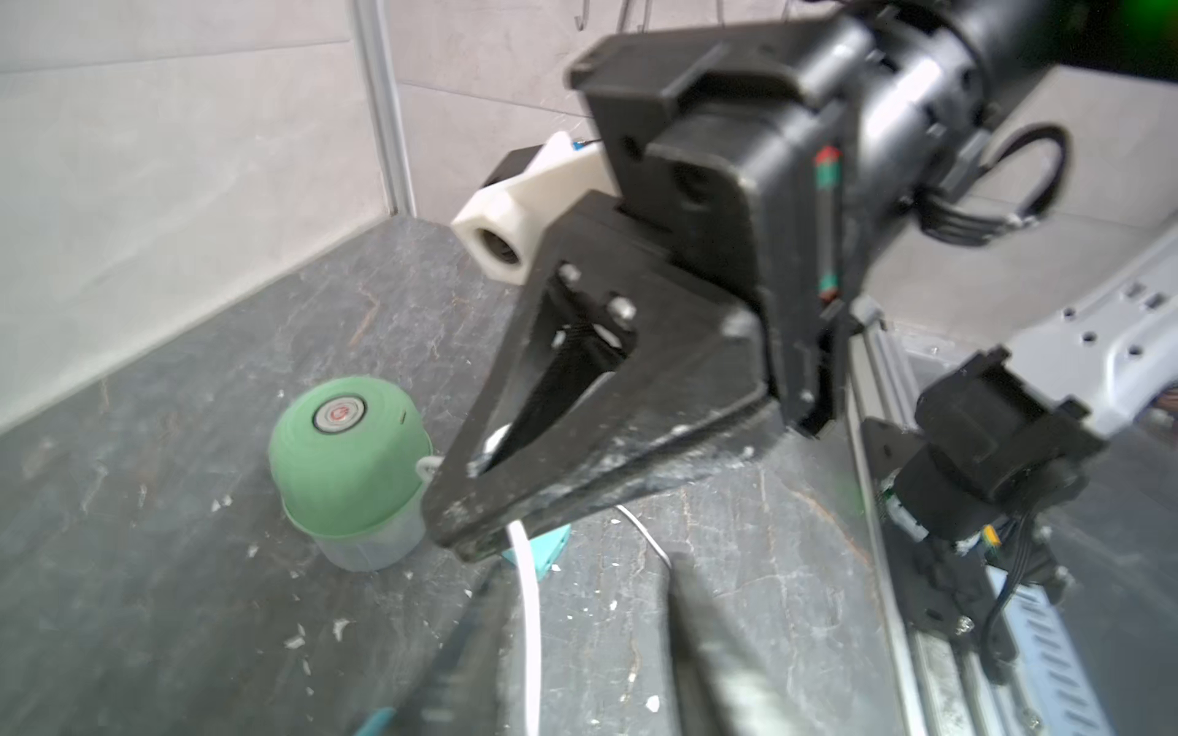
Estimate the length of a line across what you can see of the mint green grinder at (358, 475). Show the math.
Physical size: about 12.4 cm
Endpoints: (318, 386), (396, 561)
Size in pixels = sqrt((396 - 318)^2 + (561 - 386)^2) = 192 px
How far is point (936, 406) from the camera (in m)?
0.289
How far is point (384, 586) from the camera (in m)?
0.283
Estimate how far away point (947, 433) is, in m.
0.282
